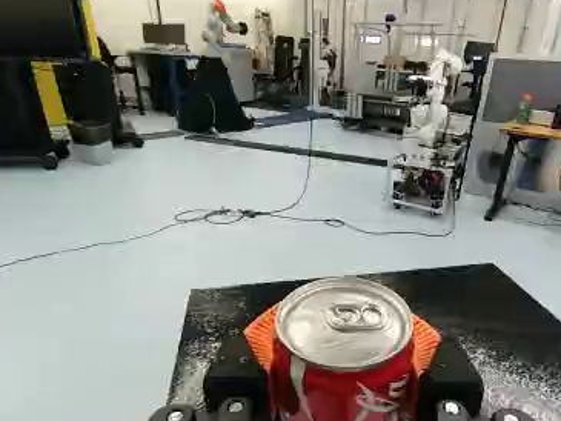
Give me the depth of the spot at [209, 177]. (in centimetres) I'd say 372.0 cm.
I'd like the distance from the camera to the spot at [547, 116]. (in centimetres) 261.9 cm or so.
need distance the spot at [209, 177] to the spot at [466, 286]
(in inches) Approximately 133.0 in.
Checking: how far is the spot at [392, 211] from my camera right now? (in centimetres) I'd say 291.5 cm.
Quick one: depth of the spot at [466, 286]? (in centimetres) Approximately 49.3 cm.
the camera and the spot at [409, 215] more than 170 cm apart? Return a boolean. true
